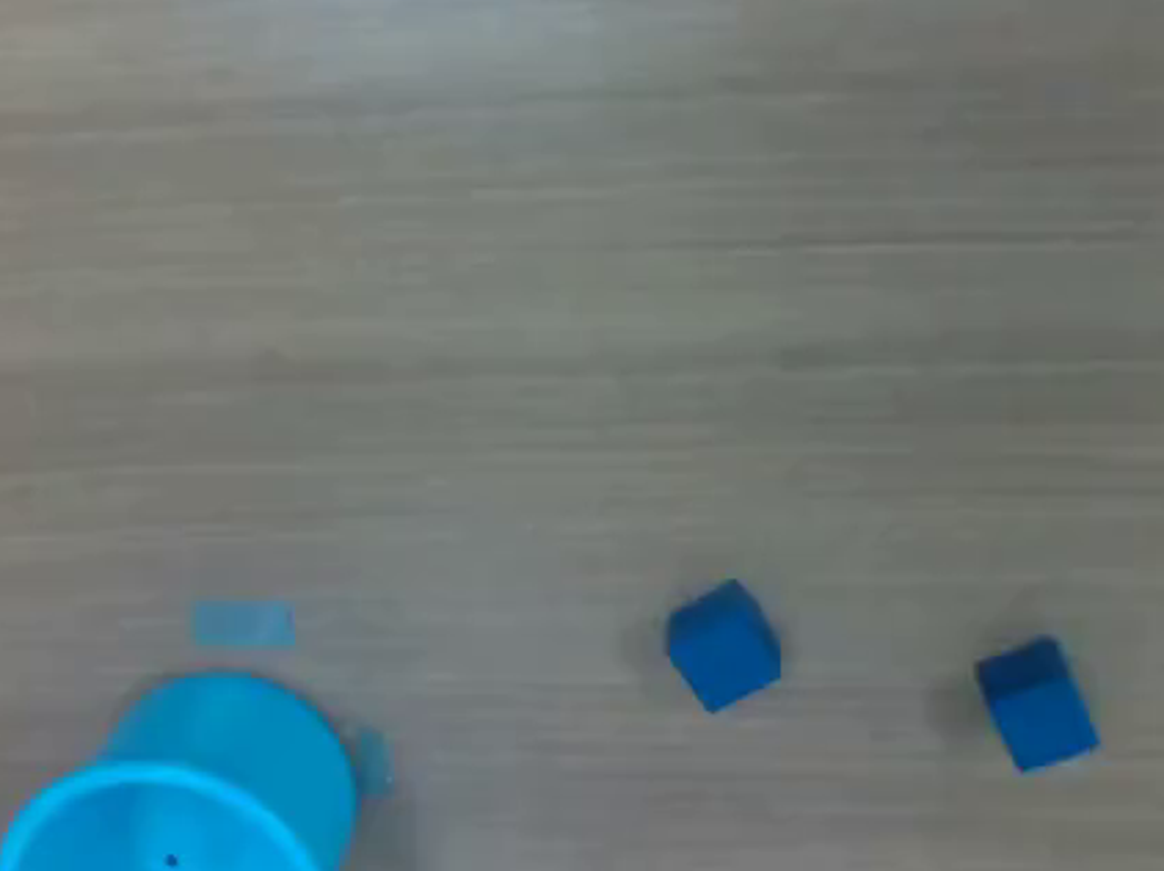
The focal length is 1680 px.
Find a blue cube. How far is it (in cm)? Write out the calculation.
Pixel: (721, 643)
Edges: (697, 601), (748, 693)
Size in pixels = sqrt((748 - 697)**2 + (693 - 601)**2) = 105 px
Actual size ~ 3.1 cm
Depth = focal length * actual size / size in pixels = 1680 * 3.1 / 105 = 49.6 cm
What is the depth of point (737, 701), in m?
0.50
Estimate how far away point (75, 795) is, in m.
0.48
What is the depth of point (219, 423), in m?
0.52
